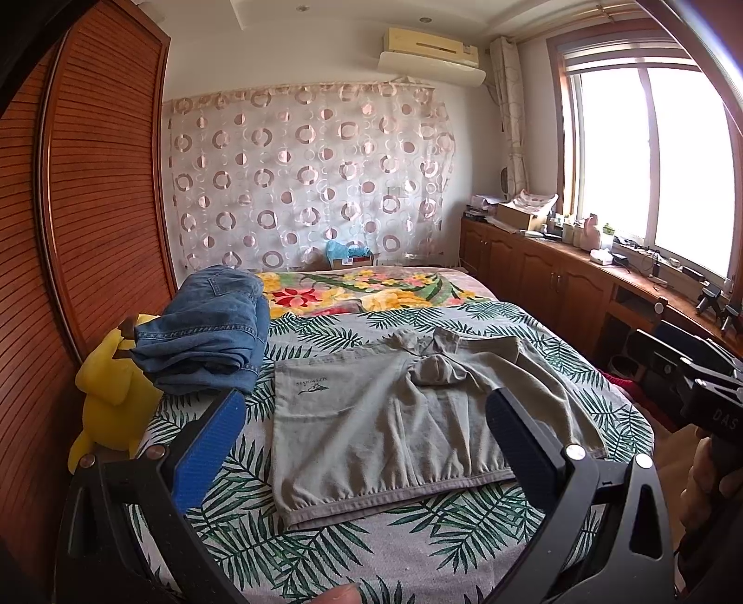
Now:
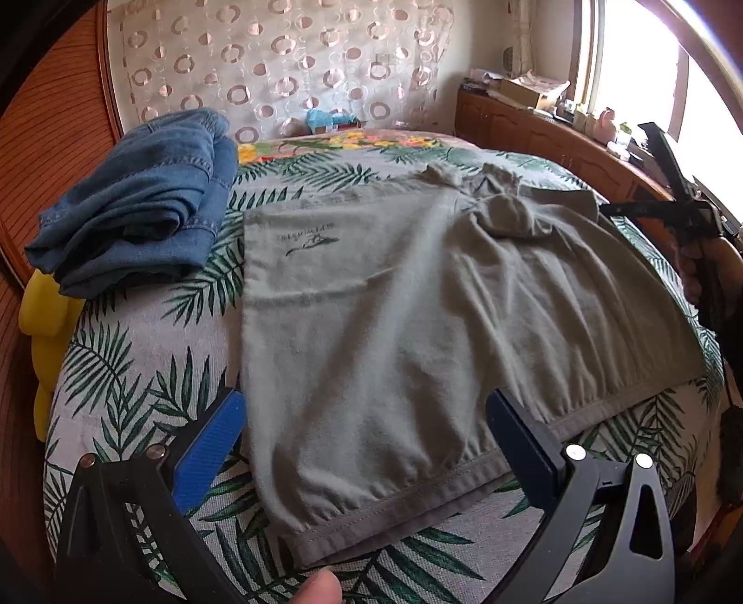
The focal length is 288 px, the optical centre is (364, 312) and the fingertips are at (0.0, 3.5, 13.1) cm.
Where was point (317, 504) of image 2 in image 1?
[299, 500]
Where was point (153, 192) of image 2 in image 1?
[225, 348]
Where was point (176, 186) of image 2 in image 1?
[238, 346]
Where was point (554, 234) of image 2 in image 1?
[468, 378]
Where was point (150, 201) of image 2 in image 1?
[223, 353]
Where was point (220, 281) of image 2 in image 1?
[261, 403]
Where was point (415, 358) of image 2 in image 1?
[354, 450]
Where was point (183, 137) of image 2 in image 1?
[239, 309]
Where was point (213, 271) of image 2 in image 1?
[257, 397]
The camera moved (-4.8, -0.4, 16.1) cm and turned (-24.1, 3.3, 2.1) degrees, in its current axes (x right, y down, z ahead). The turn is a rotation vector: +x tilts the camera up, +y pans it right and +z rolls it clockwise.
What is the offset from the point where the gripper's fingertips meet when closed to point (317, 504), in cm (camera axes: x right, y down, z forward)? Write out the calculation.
Match in image 1: (299, 500)
Lens distortion: too large to triangulate
Depth by eye ≈ 9.0 cm
Right of the camera ≈ -1.8 cm
Down from the camera ≈ 7.2 cm
From the fingertips = (right, down, depth) - fingertips = (-1.8, 7.2, 9.0) - (0.0, 3.5, 13.1) = (-1.8, 3.7, -4.1) cm
Would closing now pinch that exact spot? no
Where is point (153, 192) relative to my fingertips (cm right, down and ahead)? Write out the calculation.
Match in image 1: (225, 348)
Lens distortion: too large to triangulate
Depth by eye ≈ 13.9 cm
Right of the camera ≈ -13.9 cm
Down from the camera ≈ -7.9 cm
From the fingertips = (right, down, depth) - fingertips = (-13.9, -7.9, 13.9) - (0.0, 3.5, 13.1) = (-13.9, -11.4, 0.8) cm
Would closing now pinch that exact spot? no
